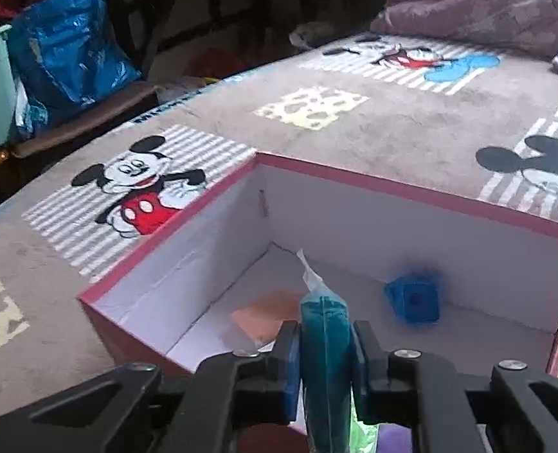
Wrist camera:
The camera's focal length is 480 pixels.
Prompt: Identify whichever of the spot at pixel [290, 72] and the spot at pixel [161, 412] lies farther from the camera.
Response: spot at pixel [290, 72]

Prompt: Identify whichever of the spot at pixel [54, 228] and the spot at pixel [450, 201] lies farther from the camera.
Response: spot at pixel [54, 228]

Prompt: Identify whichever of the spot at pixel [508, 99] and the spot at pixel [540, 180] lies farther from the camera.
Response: spot at pixel [508, 99]

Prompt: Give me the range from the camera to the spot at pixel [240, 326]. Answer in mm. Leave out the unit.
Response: 373

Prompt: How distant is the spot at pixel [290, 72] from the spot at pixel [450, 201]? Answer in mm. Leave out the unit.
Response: 642

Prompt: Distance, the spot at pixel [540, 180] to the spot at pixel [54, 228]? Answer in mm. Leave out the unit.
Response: 589

